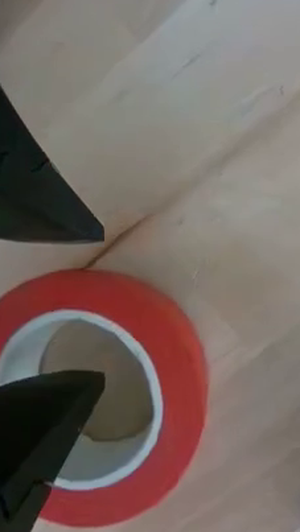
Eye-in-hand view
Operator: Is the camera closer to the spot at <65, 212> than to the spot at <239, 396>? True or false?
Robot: True
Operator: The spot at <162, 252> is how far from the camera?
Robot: 12.1 cm
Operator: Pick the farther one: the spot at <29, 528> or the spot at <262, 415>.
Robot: The spot at <262, 415>
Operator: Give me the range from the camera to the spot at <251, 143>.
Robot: 11.7 cm
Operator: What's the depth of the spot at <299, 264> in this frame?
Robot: 11.4 cm
